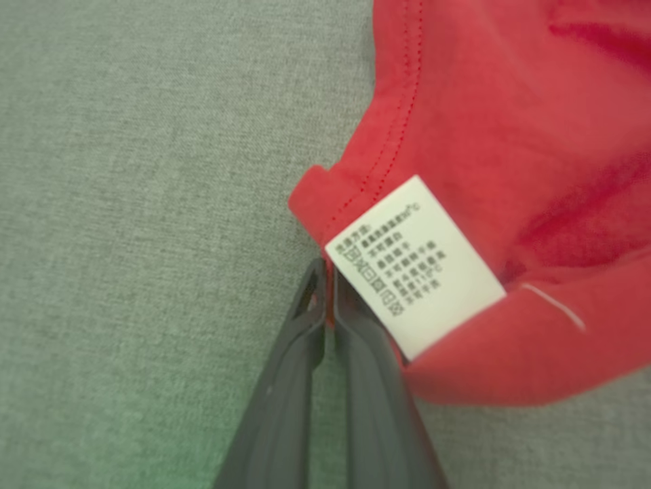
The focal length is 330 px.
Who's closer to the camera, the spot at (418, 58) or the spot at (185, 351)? the spot at (185, 351)
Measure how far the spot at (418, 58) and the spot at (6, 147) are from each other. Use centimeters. about 16 cm
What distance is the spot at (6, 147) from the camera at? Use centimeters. about 12 cm
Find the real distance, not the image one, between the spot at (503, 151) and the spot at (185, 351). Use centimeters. about 12 cm
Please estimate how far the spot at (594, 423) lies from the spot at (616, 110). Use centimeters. about 11 cm
